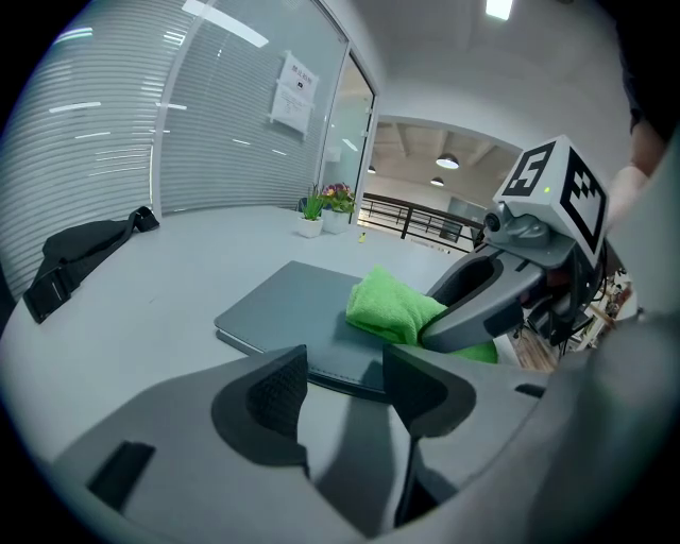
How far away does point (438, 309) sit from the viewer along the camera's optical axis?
11.5 centimetres

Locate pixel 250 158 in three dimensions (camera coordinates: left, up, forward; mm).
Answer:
(473, 574, 666)

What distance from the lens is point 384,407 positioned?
8.7 centimetres

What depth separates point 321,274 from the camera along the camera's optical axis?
21.5cm

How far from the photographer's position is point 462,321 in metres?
0.090

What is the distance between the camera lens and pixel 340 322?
0.460 feet

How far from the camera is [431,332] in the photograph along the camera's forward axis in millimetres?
105

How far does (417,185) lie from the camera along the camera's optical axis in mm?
3182

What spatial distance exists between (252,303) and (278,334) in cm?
4.7

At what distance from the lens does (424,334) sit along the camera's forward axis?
11.0cm

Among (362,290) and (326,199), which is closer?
(362,290)

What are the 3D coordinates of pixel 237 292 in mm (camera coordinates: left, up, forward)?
(121, -27, 166)

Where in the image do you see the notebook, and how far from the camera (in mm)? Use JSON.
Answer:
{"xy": [286, 307], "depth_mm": 144}

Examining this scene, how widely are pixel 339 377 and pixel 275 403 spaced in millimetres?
48

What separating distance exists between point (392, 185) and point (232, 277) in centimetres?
398.5

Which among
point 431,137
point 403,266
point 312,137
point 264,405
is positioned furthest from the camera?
point 431,137

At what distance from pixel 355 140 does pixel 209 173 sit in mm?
1702

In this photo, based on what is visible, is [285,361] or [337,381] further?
[337,381]
